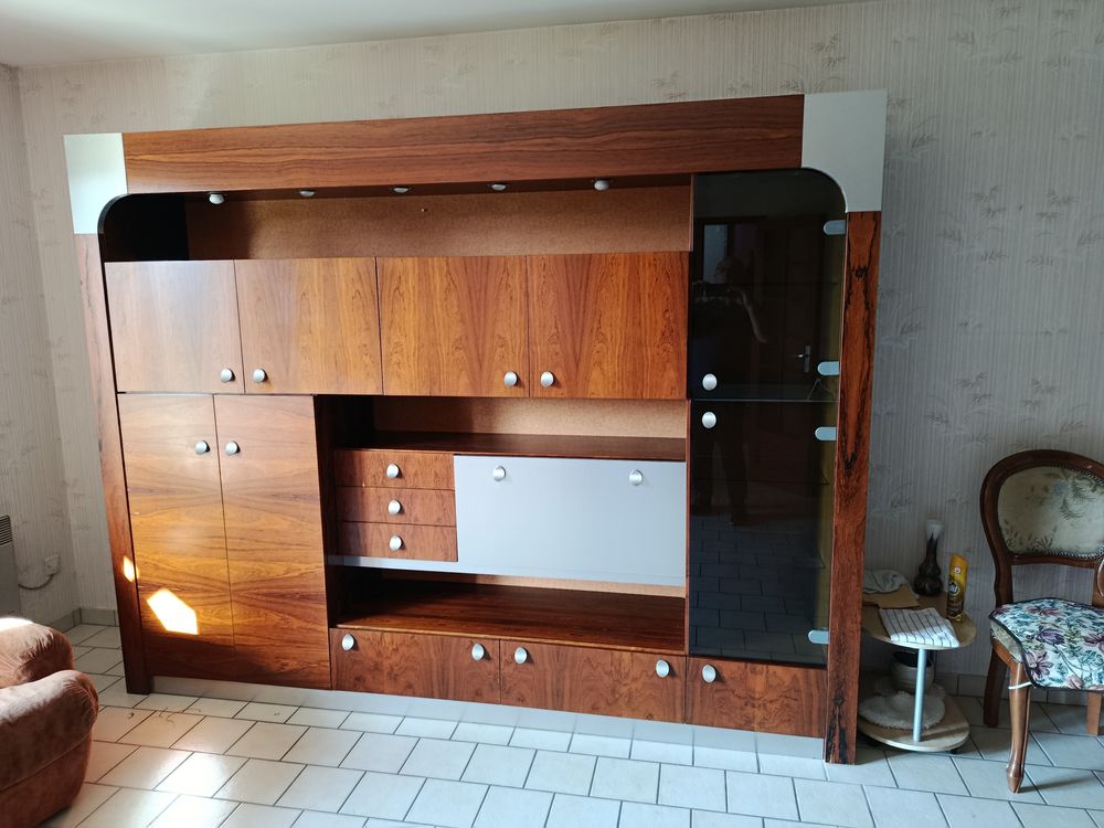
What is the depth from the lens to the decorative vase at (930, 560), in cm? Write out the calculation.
Edges: (929, 519), (929, 597)
Actual size parallel to the image plane ≈ 27.6 cm
Size in pixels = 597 - 519 = 78 px
Focal length ≈ 760 px
Distance from the camera = focal length · actual size / size in pixels = 760 · 27.6 / 78 = 268.9 cm
